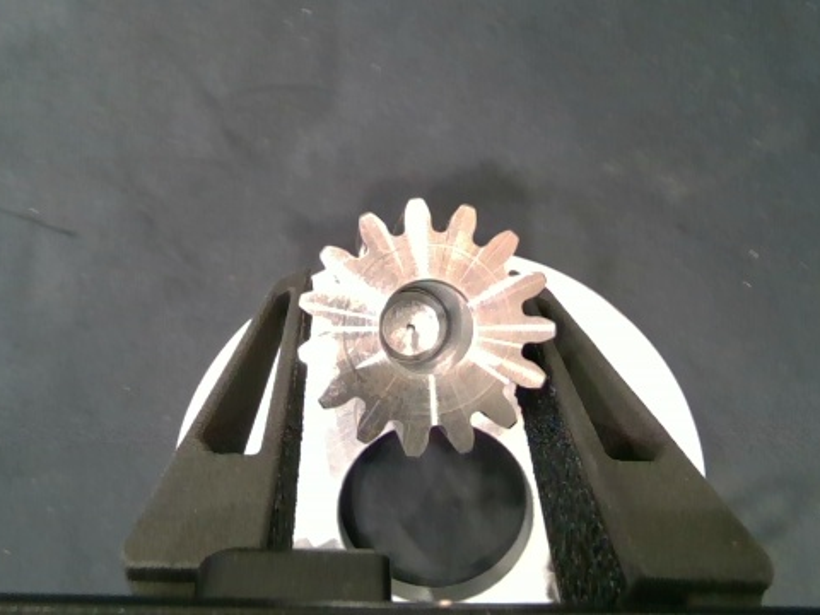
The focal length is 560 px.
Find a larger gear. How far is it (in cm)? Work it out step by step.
Location: (422, 330)
Opposite edges: (312, 323), (555, 331)
Apparent span = √((555 - 312)² + (331 - 323)²) = 243 px
Real span ≈ 4.3 cm
Depth = focal length · real span / apparent span = 560 · 4.3 / 243 = 9.9 cm
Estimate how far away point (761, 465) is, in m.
0.148
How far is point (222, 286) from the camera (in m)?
0.145
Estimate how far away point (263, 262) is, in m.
0.144
